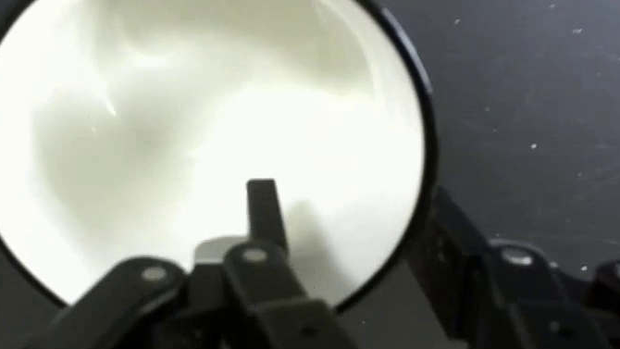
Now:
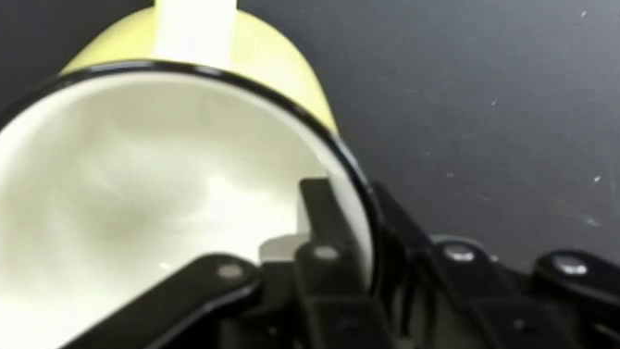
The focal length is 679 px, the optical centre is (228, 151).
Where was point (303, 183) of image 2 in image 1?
moved
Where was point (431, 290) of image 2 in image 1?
on the gripper
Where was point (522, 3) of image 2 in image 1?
out of view
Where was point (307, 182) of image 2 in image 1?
moved
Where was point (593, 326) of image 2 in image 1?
on the gripper
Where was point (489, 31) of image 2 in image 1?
out of view
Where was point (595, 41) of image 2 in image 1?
out of view
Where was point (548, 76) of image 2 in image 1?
out of view
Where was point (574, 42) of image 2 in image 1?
out of view
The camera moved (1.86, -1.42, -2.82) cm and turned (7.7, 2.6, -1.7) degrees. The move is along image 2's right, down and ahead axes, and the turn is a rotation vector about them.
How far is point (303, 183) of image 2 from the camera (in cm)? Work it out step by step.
Same point in image 1: it moved, so can't triangulate
Depth ≈ 16.5 cm
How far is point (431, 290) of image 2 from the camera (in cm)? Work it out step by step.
Same point in image 1: it moves with the camera, so can't triangulate
Depth ≈ 11.9 cm
